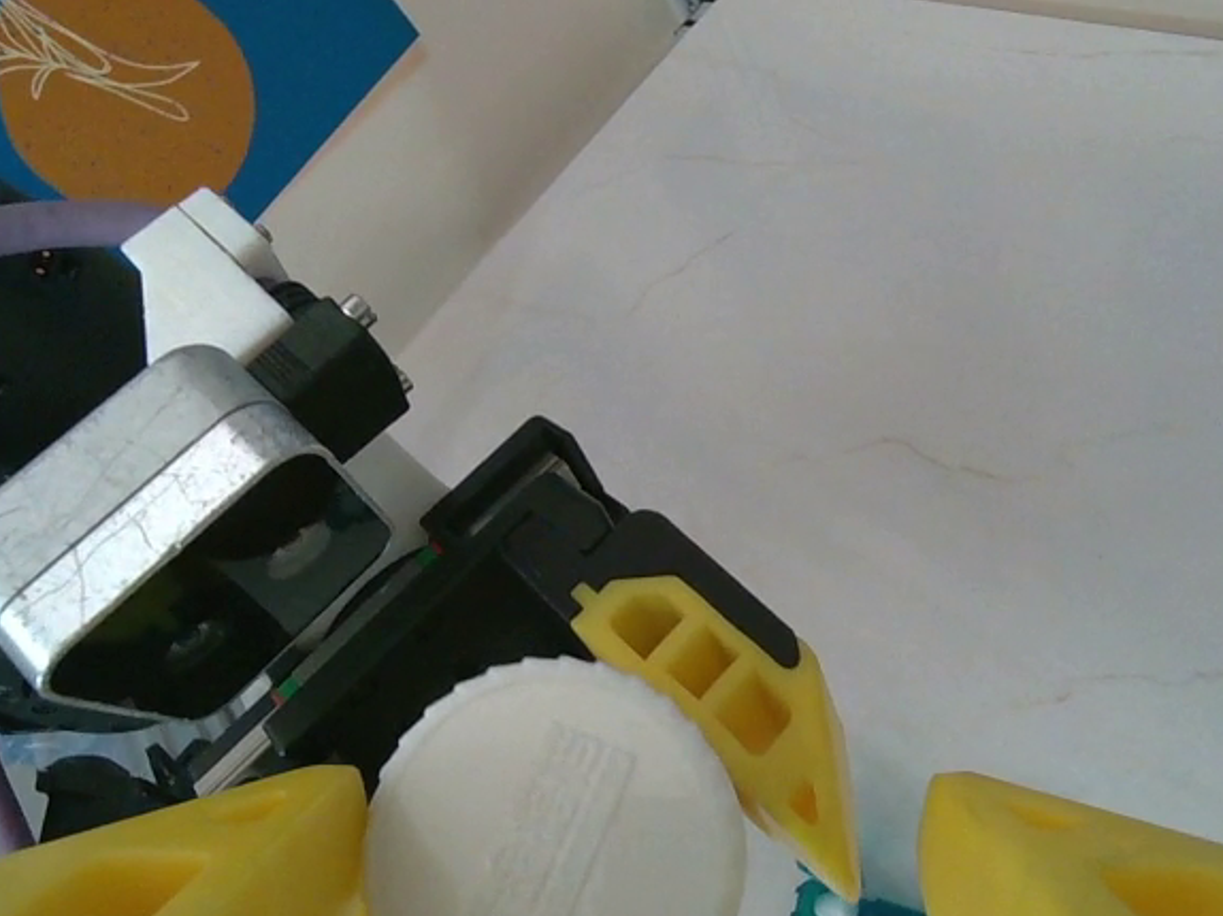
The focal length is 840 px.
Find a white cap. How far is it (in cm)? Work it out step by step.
Position in the image: (555, 876)
Endpoints: (367, 840), (744, 840)
Apparent size = 744 - 367 = 377 px
True size ≈ 4.0 cm
Distance = focal length * true size / apparent size = 840 * 4.0 / 377 = 8.9 cm
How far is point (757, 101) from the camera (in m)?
0.626
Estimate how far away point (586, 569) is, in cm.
14.9
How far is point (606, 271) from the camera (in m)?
0.622
